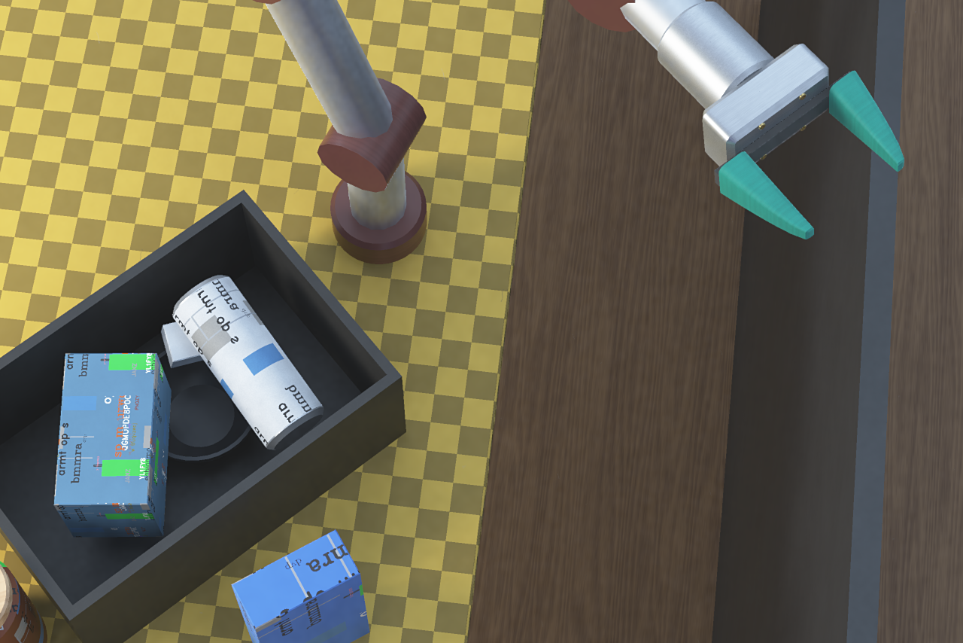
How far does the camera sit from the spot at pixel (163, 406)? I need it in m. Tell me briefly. The estimated depth of the spot at pixel (163, 406) from the camera is 1.6m.
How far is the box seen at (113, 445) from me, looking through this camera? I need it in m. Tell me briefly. Measured from the camera, the box seen at (113, 445) is 1.6m away.
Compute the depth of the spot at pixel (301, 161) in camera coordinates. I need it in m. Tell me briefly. In this image, the depth of the spot at pixel (301, 161) is roughly 1.8m.
